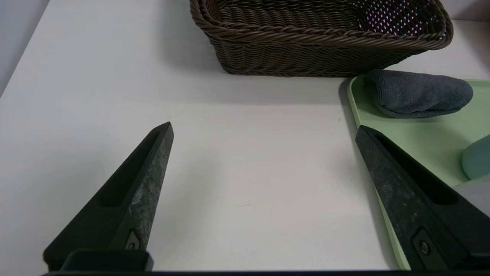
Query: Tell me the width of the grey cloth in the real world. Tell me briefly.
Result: 5.8cm
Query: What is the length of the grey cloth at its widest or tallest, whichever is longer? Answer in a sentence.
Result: I'd put the grey cloth at 12.7cm.
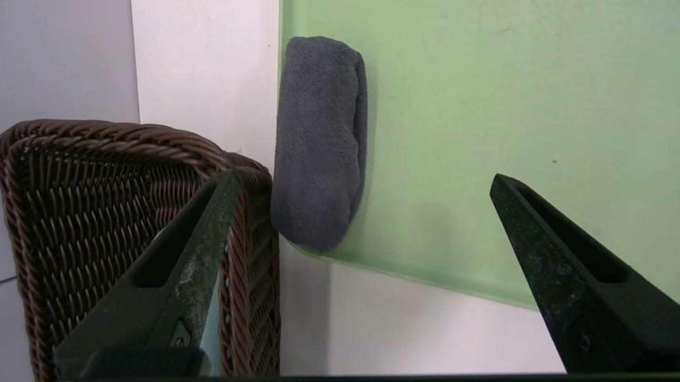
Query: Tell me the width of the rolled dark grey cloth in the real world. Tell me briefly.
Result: 5.8cm
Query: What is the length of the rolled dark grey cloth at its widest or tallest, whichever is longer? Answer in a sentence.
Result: I'd put the rolled dark grey cloth at 12.8cm.
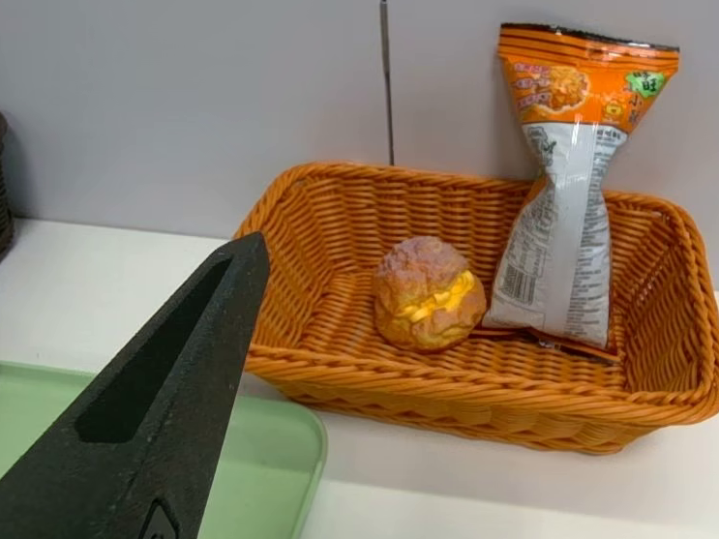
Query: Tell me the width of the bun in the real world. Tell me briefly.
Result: 7.5cm
